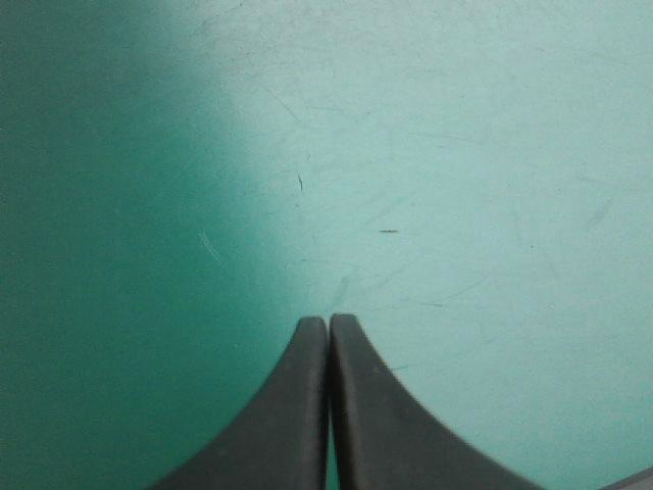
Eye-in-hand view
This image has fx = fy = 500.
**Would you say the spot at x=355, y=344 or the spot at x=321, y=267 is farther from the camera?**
The spot at x=321, y=267.

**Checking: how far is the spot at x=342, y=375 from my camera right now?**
89 mm.

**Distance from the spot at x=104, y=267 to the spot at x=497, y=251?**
184 mm.

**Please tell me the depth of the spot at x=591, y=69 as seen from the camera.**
270 mm.

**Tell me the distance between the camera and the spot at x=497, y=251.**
235 mm.

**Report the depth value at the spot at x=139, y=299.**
233 mm.

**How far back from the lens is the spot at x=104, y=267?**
240 mm.

